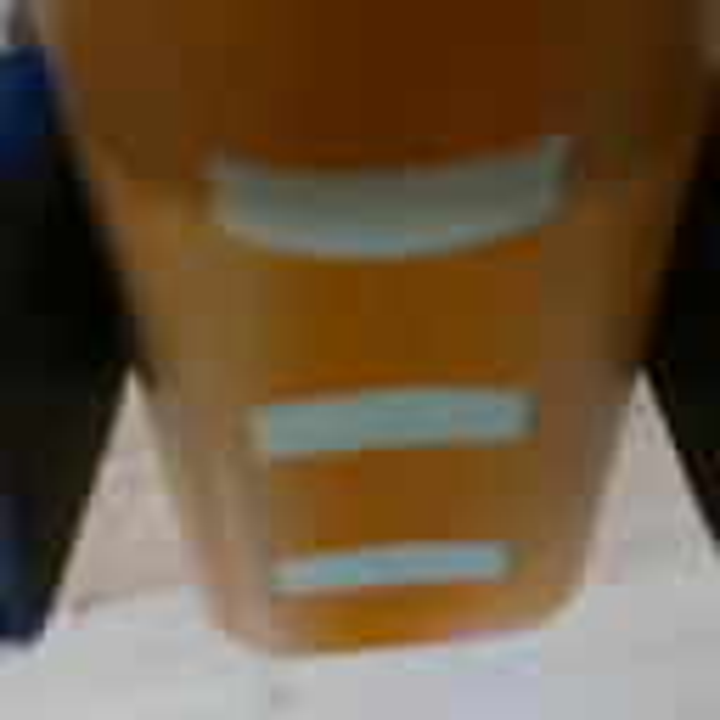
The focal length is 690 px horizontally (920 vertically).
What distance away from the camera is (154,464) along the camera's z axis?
9.6cm

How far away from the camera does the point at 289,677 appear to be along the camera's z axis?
5.11 inches

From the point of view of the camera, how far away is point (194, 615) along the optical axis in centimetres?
11.7

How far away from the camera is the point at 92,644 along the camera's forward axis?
119mm

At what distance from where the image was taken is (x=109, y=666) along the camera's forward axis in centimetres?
12.3

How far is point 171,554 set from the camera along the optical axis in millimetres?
108

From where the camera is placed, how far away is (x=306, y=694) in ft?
0.436

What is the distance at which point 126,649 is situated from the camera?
121 mm
